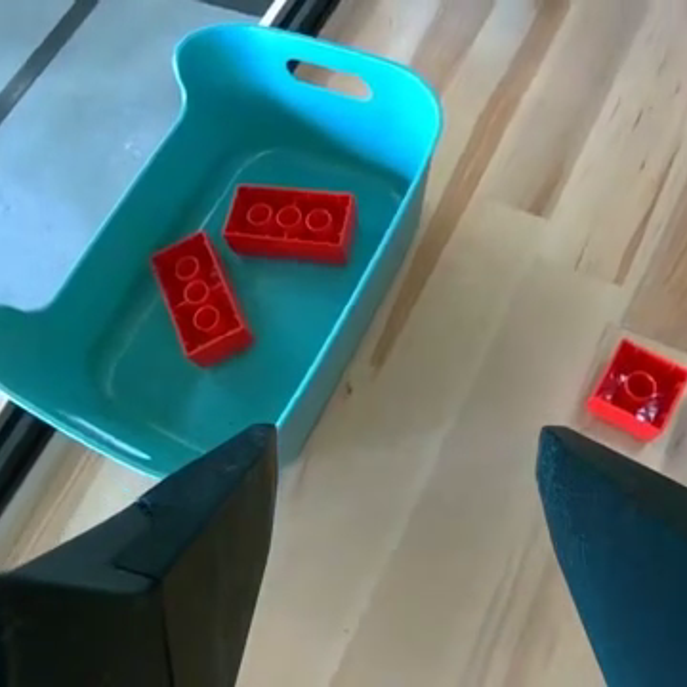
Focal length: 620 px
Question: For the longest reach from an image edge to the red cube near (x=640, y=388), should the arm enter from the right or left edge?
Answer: Left.

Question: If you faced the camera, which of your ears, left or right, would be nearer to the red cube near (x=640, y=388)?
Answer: Left.

